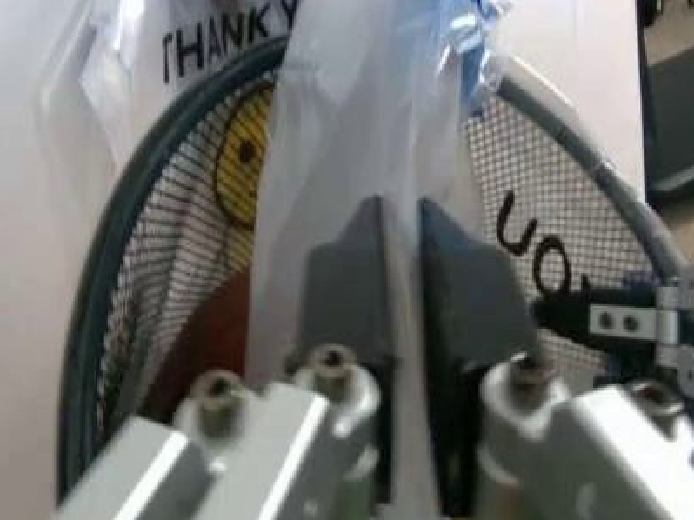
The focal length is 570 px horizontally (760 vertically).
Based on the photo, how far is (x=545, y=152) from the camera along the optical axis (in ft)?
0.799

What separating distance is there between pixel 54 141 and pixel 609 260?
339 mm

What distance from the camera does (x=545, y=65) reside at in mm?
601

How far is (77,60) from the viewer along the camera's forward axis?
1.218 ft

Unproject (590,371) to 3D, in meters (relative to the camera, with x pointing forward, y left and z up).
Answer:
(0.244, -0.106, -0.036)

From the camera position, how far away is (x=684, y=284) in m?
0.211

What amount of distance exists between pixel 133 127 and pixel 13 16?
0.106 m

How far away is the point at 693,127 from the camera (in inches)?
40.00

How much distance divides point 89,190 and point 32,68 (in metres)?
0.068

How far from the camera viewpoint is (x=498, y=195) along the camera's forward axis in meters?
0.260

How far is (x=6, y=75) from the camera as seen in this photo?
1.152 feet

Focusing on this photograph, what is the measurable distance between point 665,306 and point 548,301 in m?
0.055

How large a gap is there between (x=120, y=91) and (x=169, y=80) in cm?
5.9

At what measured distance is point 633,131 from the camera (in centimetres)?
70.7

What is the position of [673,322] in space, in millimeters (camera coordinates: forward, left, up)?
(208, -122, -18)

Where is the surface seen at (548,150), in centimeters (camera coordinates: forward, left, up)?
(24.3, -8.8, 3.6)

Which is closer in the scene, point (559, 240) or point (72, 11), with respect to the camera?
point (559, 240)

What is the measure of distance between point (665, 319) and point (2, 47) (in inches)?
14.96

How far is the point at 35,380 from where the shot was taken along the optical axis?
39.0 cm

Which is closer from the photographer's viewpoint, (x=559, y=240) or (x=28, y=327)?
(x=559, y=240)
